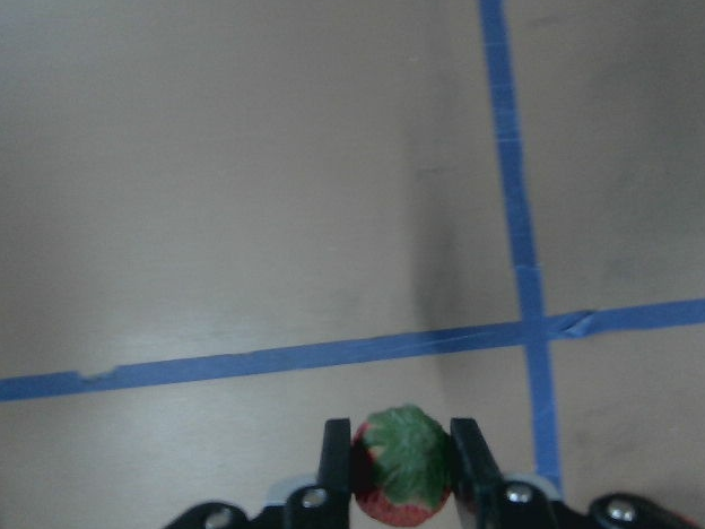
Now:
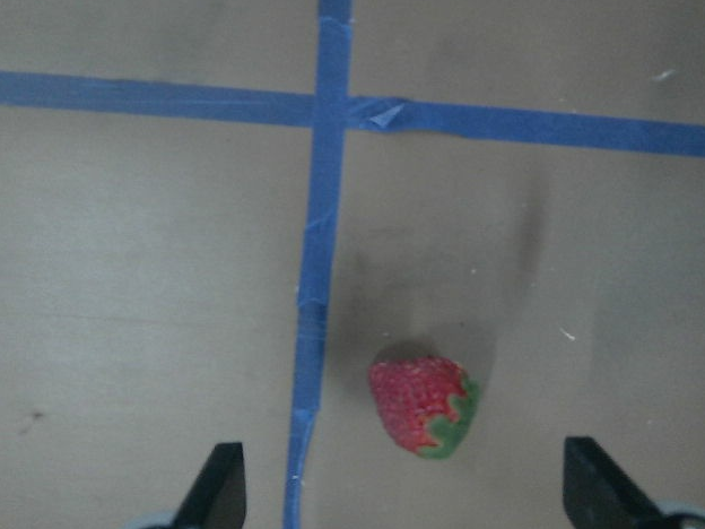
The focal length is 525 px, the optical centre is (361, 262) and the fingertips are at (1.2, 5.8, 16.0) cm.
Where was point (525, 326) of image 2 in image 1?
out of view
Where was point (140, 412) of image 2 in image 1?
out of view
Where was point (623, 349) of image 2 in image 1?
out of view
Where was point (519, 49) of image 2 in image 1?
[669, 258]
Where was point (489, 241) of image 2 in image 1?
[680, 403]
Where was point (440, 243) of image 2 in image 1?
[641, 412]
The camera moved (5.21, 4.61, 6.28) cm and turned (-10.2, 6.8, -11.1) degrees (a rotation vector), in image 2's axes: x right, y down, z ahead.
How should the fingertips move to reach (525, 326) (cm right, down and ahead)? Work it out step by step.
Same point in image 1: out of view, so can't triangulate
Depth by eye ~ 18.0 cm
Right of the camera = (x - centre x) * depth / focal length = (525 - 361) * 18.0 / 525 = 5.6 cm
Down from the camera = (y - centre y) * depth / focal length = (326 - 262) * 18.0 / 525 = 2.2 cm
From the fingertips = (right, down, depth) - fingertips = (5.6, 2.2, 18.0) - (1.2, 5.8, 16.0) = (4.4, -3.6, 2.0) cm
Would the fingertips close on that exact spot? no
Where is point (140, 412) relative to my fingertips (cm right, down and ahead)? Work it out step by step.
Same point in image 1: out of view, so can't triangulate
Depth by eye ~ 18.3 cm
Right of the camera = (x - centre x) * depth / focal length = (140 - 361) * 18.3 / 525 = -7.7 cm
Down from the camera = (y - centre y) * depth / focal length = (412 - 262) * 18.3 / 525 = 5.2 cm
From the fingertips = (right, down, depth) - fingertips = (-7.7, 5.2, 18.3) - (1.2, 5.8, 16.0) = (-8.9, -0.6, 2.3) cm
Would the fingertips close on that exact spot? no
